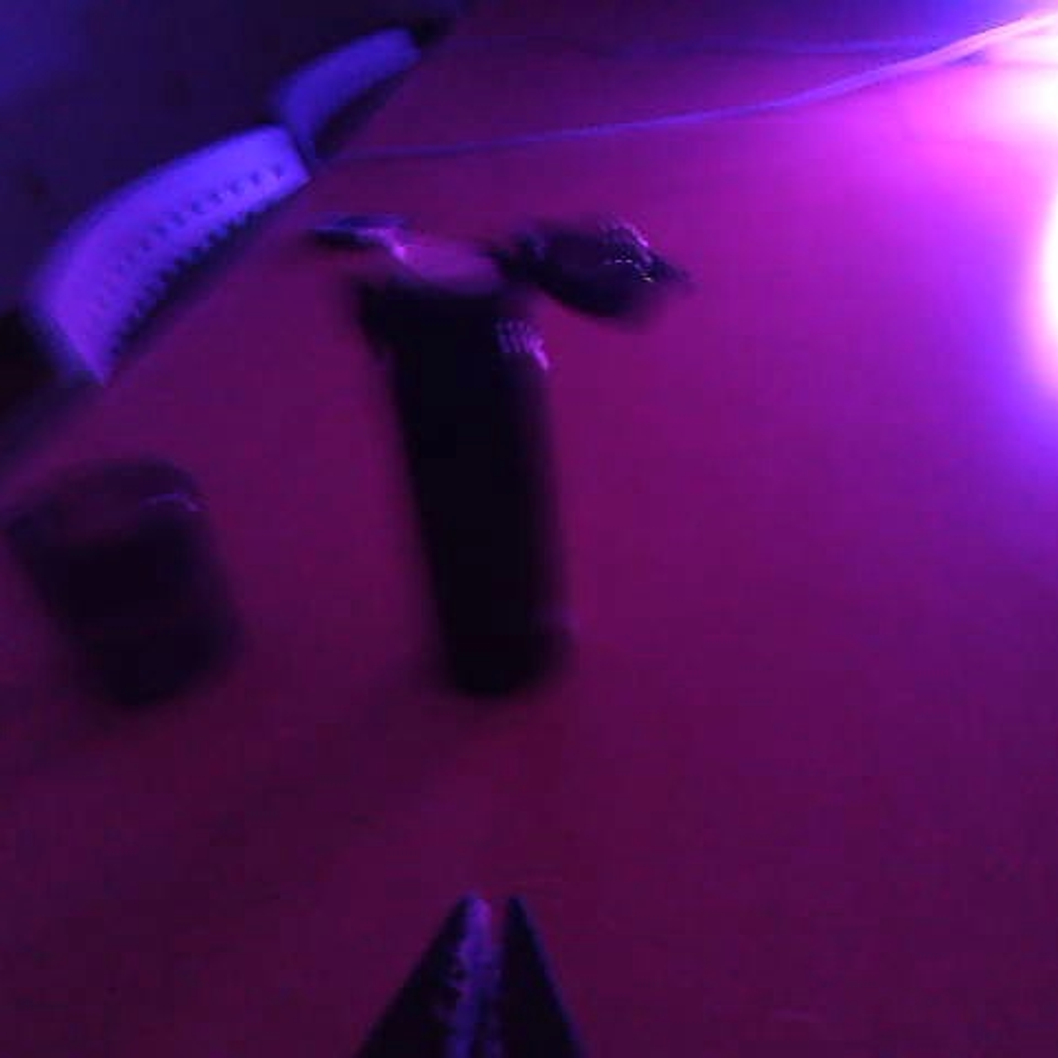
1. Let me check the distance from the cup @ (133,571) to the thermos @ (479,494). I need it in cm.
17.0 cm
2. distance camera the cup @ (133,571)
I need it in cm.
45.3 cm
